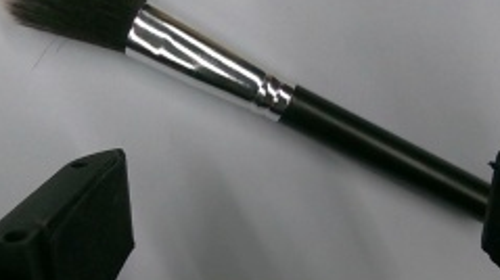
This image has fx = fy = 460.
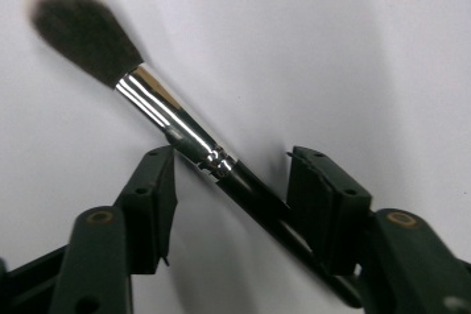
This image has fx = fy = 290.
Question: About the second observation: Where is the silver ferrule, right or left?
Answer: left

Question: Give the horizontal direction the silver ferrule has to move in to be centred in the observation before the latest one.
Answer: right

